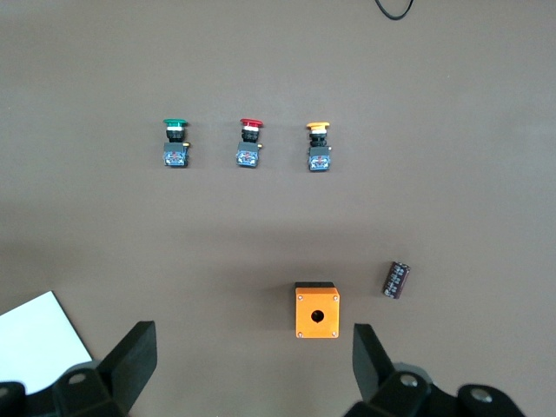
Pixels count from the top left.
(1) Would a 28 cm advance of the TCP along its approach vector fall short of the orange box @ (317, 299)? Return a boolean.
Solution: true
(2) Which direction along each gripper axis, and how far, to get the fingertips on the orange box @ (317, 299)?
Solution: right 7.7 cm / down 13.7 cm / forward 38.9 cm
